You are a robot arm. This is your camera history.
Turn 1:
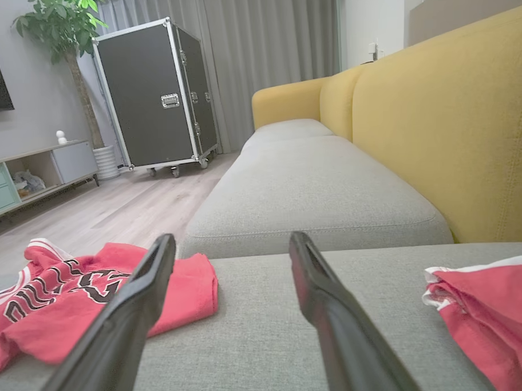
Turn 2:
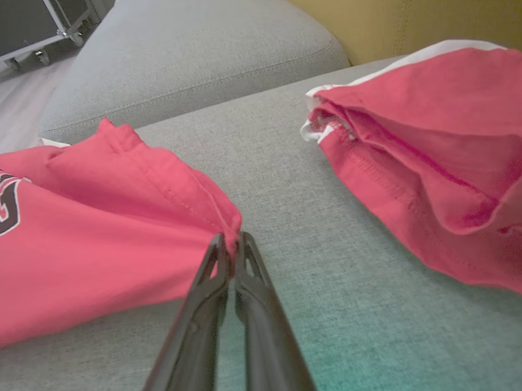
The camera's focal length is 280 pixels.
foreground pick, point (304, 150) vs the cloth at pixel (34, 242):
The cloth at pixel (34, 242)
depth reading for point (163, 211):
14 cm
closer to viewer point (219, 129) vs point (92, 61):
Point (219, 129)
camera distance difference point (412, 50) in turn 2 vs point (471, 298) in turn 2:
32 cm
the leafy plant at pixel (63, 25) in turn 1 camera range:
255 cm
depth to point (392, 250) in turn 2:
14 cm
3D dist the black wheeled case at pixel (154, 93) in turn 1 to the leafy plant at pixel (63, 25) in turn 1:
120 cm
